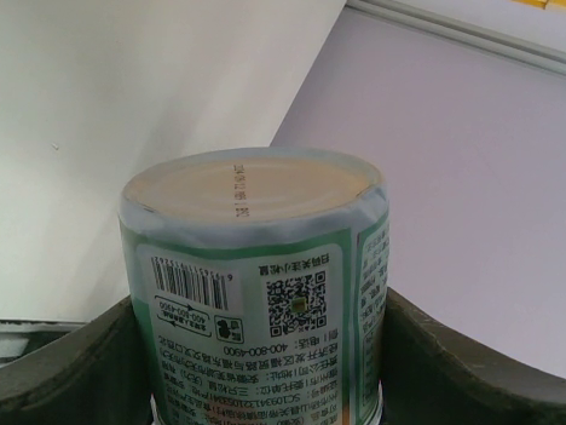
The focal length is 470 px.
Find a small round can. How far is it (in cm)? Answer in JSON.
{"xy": [258, 310], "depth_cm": 9.4}
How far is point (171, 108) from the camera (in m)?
0.564
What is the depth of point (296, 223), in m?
0.091
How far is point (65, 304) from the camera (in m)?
0.550
